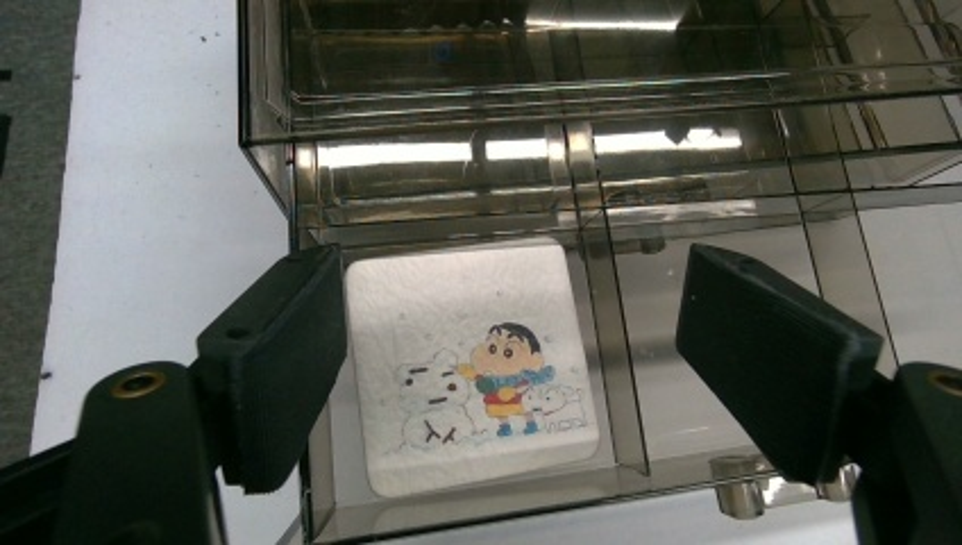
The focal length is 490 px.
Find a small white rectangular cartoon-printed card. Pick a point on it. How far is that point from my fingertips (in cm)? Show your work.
Where the fingertips would meet: pixel (525, 301), depth ≈ 11.2 cm
Small white rectangular cartoon-printed card: pixel (466, 334), depth ≈ 12.2 cm
Forward = object depth − fingertip depth = 12.2 − 11.2 = 1.0 cm
Right of the fingertips ≈ -1.4 cm
Down from the fingertips ≈ 0.9 cm
Total distance = √(forward² + right² + down²) = √(1.0² + (-1.4)² + 0.9²) = 1.9 cm
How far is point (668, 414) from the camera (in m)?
0.199
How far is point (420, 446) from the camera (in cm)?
11.6
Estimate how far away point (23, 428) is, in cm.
73.1
